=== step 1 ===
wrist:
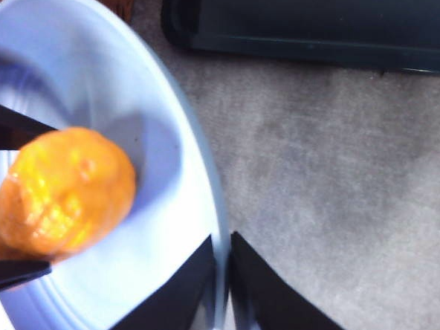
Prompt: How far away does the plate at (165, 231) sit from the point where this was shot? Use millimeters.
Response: Roughly 137 millimeters from the viewpoint.

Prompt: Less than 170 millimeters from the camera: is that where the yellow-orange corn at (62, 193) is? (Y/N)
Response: Y

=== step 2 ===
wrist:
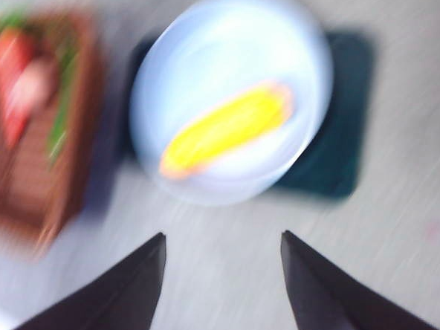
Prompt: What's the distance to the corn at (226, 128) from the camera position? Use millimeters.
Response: 283 millimeters.

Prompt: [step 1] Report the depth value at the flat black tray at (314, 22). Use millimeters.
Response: Estimated at 185 millimeters.

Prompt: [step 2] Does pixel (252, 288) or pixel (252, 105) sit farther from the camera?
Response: That would be pixel (252, 288).

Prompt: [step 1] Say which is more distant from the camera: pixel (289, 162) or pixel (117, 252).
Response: Pixel (289, 162).

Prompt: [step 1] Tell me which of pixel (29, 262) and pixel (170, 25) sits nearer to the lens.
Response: Pixel (29, 262) sits closer.

